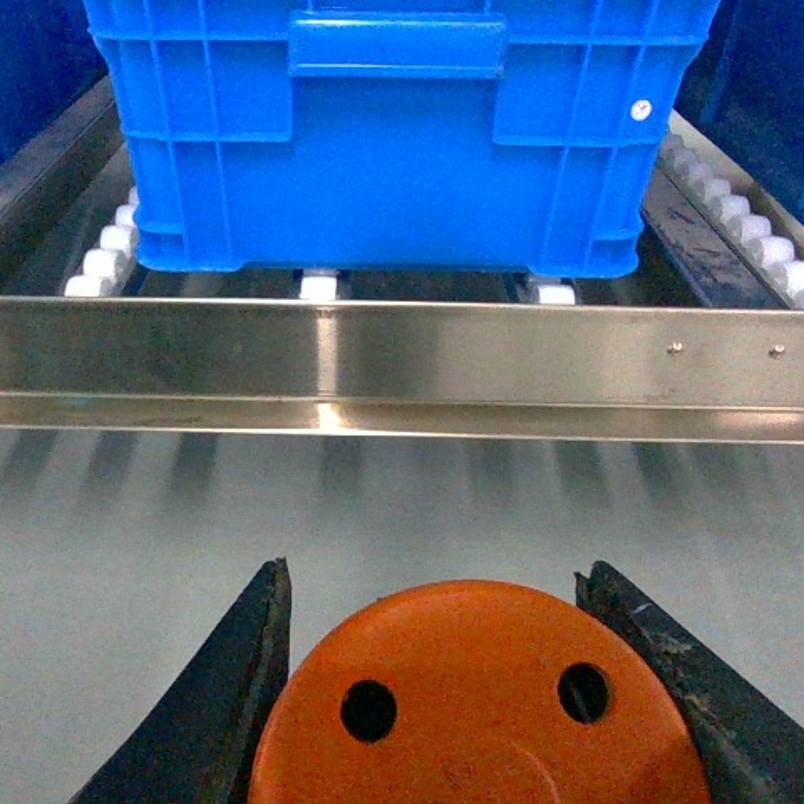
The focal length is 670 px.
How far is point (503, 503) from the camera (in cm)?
74.1
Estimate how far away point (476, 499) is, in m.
0.745
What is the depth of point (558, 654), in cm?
7.1
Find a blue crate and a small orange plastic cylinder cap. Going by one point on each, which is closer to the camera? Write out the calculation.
Blue crate: pixel (335, 133), depth ≈ 34.6 cm
Small orange plastic cylinder cap: pixel (466, 690), depth ≈ 6.9 cm
Compare the depths: 6.9 < 34.6
Closer to the camera: small orange plastic cylinder cap
